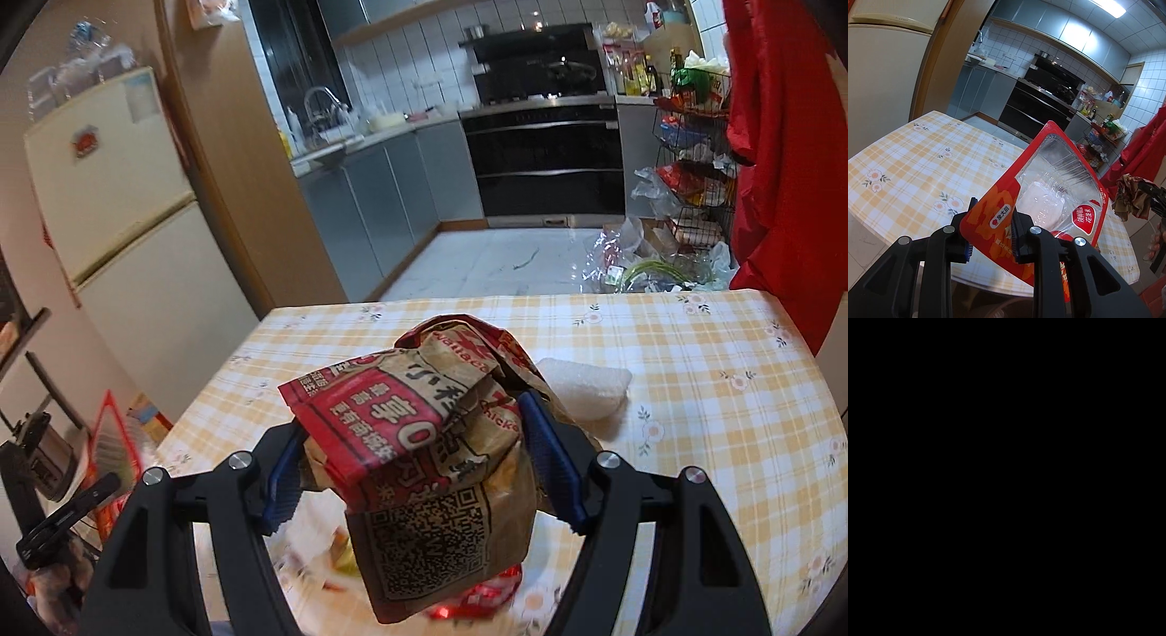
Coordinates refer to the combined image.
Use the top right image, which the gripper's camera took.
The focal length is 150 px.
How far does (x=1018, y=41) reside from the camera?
197.5 cm

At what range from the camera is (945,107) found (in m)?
1.00

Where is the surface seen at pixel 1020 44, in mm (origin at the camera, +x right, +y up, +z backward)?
(283, 1924, -2004)

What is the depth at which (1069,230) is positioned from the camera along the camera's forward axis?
121 mm

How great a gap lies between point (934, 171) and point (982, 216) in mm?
322

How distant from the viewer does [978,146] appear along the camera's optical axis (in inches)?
22.00

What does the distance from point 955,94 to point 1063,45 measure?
5.945ft

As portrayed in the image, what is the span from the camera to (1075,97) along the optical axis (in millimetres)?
1931

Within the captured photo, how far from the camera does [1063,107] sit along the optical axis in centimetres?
186.2

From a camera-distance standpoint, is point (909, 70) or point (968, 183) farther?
point (909, 70)

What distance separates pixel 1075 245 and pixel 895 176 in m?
0.37

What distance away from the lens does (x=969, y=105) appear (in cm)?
164.2

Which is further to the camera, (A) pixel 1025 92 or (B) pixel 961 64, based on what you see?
(A) pixel 1025 92

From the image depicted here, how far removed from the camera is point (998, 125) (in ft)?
7.14

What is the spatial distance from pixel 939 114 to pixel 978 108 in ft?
4.91

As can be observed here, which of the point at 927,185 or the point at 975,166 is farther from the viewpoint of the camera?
the point at 975,166

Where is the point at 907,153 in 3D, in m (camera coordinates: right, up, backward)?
(-0.280, 0.018, -0.356)
